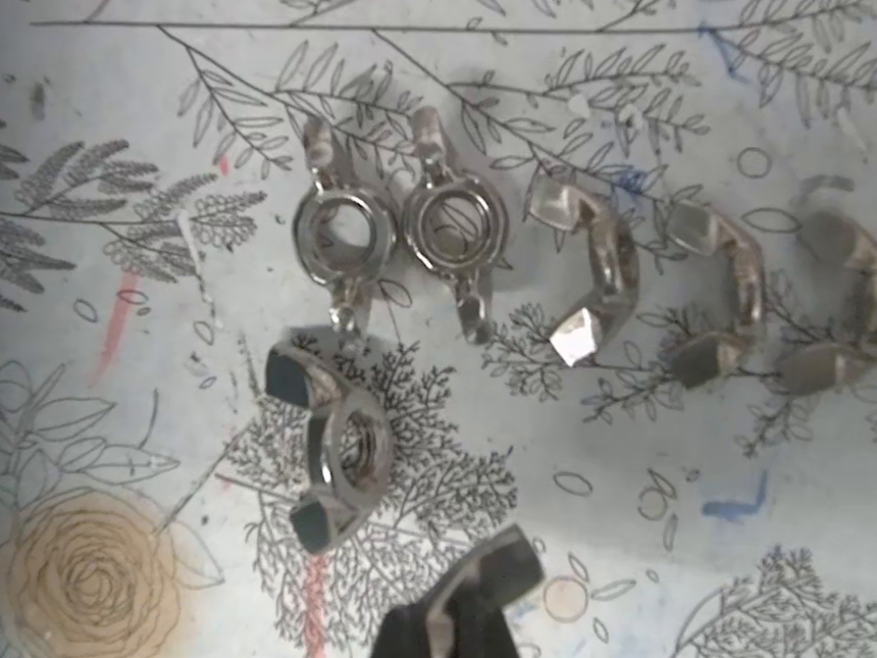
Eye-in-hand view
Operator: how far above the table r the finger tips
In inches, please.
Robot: 1.8 inches.
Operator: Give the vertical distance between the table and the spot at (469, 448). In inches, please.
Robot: 0.0 inches.
